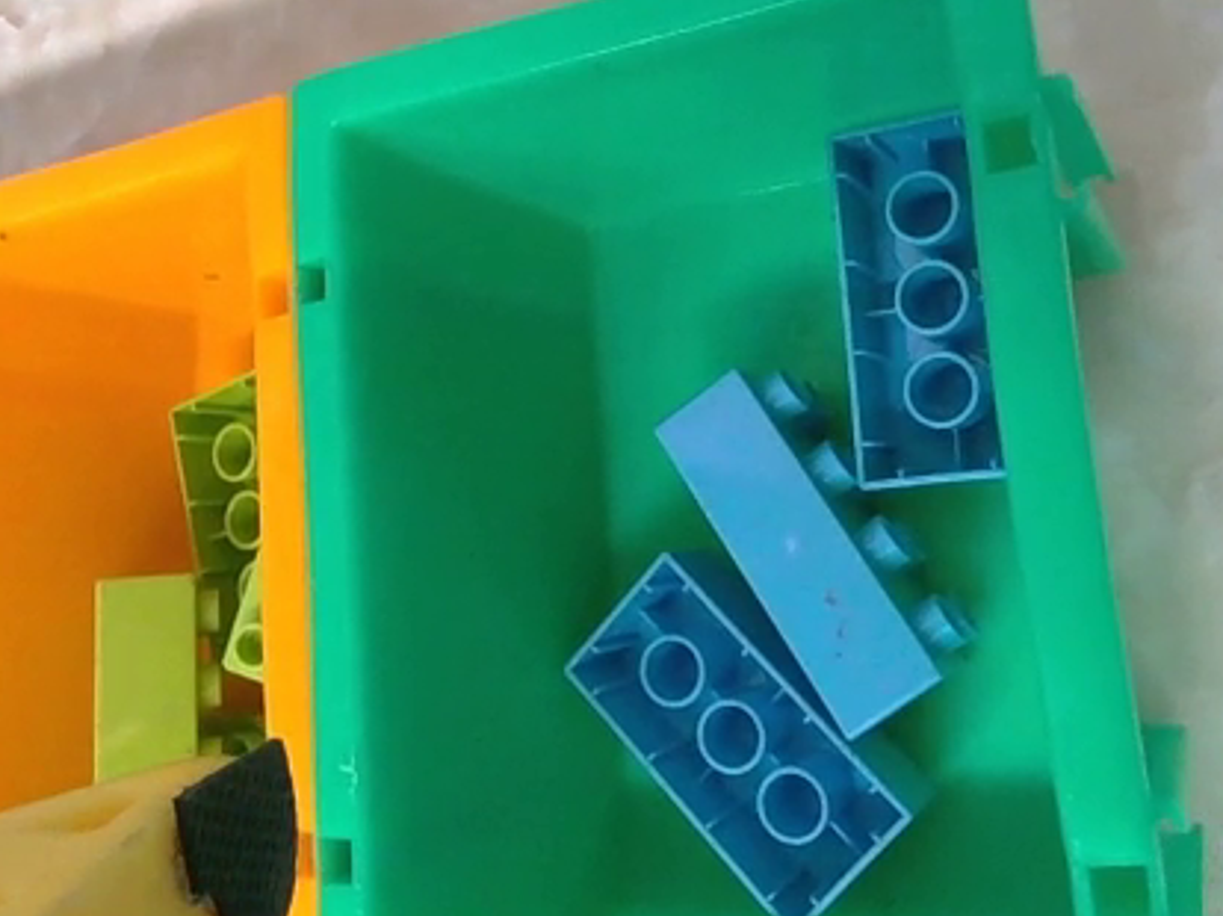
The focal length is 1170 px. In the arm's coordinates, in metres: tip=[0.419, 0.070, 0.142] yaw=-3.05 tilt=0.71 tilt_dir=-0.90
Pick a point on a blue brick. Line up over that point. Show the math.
Blue brick: at (683, 666)
Going straight down, the gripper lands at: (1062, 652)
Offset right in the image ~ -0.068 m
Offset up in the image ~ -0.003 m
Image right, in the arm's axes = (cos(yaw), sin(yaw)) = (cos(-3.05), sin(-3.05)) = (-0.996, -0.091)
Image up, in the arm's axes = (-sin(yaw), cos(yaw)) = (0.091, -0.996)
Move = offset right * image right + offset up * image up = -0.068 * (-0.996, -0.091) + (-0.003) * (0.091, -0.996) = (0.067, 0.009) m
Goal = tip + move = (0.419, 0.070) + (0.067, 0.009) = (0.486, 0.079) m
Length of the move = sqrt(0.067**2 + 0.009**2) = 0.068 m
Lined up before moving (within 0.02 m)? 0.068 >= 0.02, so no
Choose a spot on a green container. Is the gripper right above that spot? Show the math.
Green container: at (565, 214)
Going straight down, the gripper lands at: (1062, 652)
Offset right in the image ~ -0.095 m
Offset up in the image ~ 0.088 m
Image right, in the arm's axes = (cos(yaw), sin(yaw)) = (cos(-3.05), sin(-3.05)) = (-0.996, -0.091)
Image up, in the arm's axes = (-sin(yaw), cos(yaw)) = (0.091, -0.996)
Move = offset right * image right + offset up * image up = -0.095 * (-0.996, -0.091) + 0.088 * (0.091, -0.996) = (0.103, -0.079) m
Goal = tip + move = (0.419, 0.070) + (0.103, -0.079) = (0.522, -0.009) m
Length of the move = sqrt(0.103**2 + (-0.079)**2) = 0.130 m
Lined up (within 0.02 m)? 0.130 >= 0.02, so no
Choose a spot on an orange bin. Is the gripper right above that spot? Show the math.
Orange bin: at (7, 335)
Going straight down, the gripper lands at: (1062, 652)
Offset right in the image ~ -0.219 m
Offset up in the image ~ 0.065 m
Image right, in the arm's axes = (cos(yaw), sin(yaw)) = (cos(-3.05), sin(-3.05)) = (-0.996, -0.091)
Image up, in the arm's axes = (-sin(yaw), cos(yaw)) = (0.091, -0.996)
Move = offset right * image right + offset up * image up = -0.219 * (-0.996, -0.091) + 0.065 * (0.091, -0.996) = (0.224, -0.045) m
Goal = tip + move = (0.419, 0.070) + (0.224, -0.045) = (0.643, 0.025) m
Length of the move = sqrt(0.224**2 + (-0.045)**2) = 0.228 m
Lined up (within 0.02 m)? 0.228 >= 0.02, so no
